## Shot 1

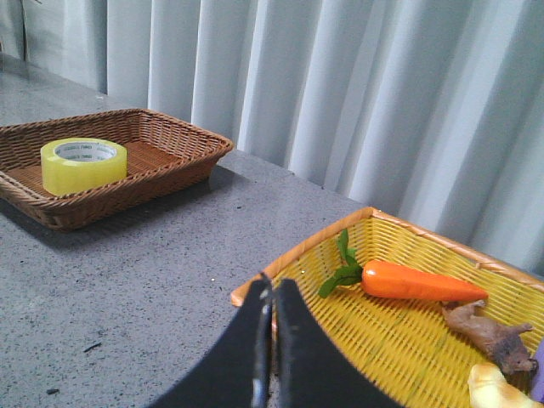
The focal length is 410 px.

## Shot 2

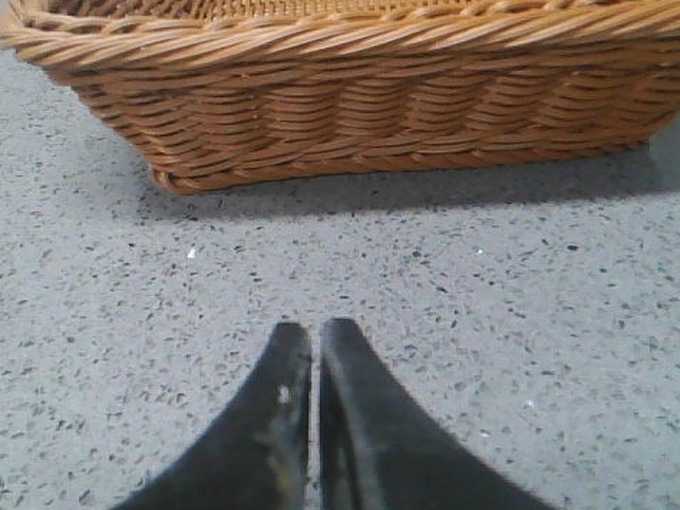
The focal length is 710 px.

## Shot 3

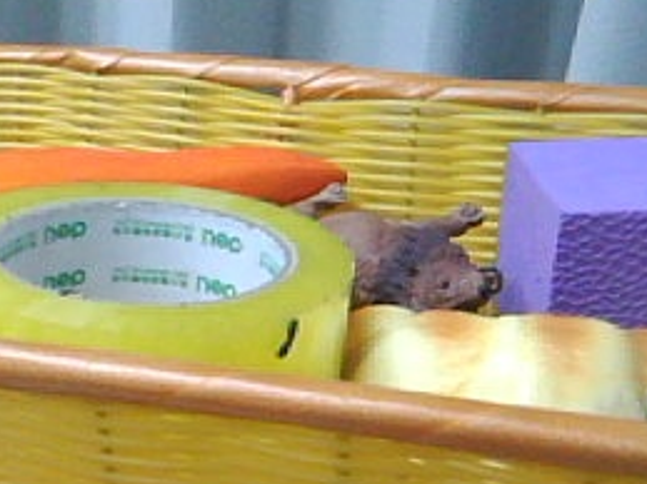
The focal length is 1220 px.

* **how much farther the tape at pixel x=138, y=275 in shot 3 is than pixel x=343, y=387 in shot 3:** 15.2cm
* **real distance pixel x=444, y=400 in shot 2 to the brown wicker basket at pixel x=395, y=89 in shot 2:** 8.7cm
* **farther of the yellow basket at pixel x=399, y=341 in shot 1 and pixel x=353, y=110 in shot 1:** Pixel x=353, y=110 in shot 1
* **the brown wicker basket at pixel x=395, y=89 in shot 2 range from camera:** 20.1cm
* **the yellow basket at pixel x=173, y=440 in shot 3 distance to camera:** 21.8cm
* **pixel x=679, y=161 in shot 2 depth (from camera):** 24.3cm
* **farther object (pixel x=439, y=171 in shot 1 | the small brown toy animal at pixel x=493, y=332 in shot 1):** Pixel x=439, y=171 in shot 1
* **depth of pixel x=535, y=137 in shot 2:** 22.8cm
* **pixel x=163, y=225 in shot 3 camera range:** 35.4cm
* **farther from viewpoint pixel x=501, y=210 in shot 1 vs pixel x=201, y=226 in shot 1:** Pixel x=501, y=210 in shot 1
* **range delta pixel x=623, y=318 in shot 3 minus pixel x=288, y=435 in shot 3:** 15.2cm
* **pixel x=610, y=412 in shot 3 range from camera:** 28.5cm
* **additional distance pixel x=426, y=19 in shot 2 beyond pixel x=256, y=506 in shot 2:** 11.8cm
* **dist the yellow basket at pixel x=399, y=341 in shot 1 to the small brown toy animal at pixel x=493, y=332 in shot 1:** 9.1cm
